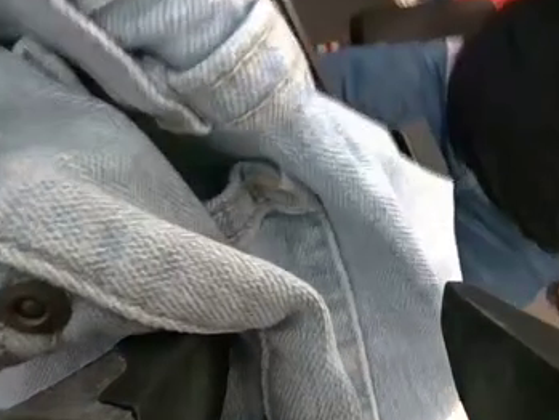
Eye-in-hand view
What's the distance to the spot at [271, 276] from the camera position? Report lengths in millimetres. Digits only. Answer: 83
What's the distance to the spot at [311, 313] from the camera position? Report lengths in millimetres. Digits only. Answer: 89
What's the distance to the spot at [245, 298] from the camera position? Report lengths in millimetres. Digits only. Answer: 82
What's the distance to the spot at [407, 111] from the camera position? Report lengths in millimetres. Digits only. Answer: 711
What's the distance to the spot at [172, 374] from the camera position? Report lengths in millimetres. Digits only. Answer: 69
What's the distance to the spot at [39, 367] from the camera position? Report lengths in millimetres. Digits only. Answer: 86
